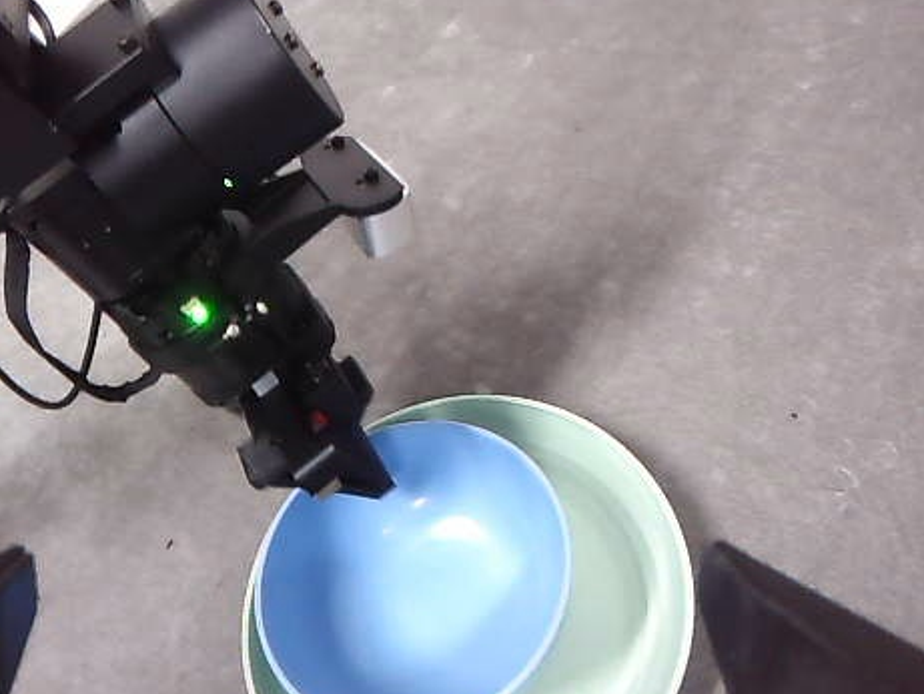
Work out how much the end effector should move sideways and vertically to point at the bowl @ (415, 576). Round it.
Right: 1 in / down: 7 in

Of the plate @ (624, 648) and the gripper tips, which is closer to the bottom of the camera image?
The plate @ (624, 648)

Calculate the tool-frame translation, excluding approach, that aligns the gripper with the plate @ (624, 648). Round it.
Right: 4 in / down: 7 in

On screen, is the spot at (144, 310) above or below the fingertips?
Above

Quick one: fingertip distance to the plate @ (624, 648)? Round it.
Roughly 11 in

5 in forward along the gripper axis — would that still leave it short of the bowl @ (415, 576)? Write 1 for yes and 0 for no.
1

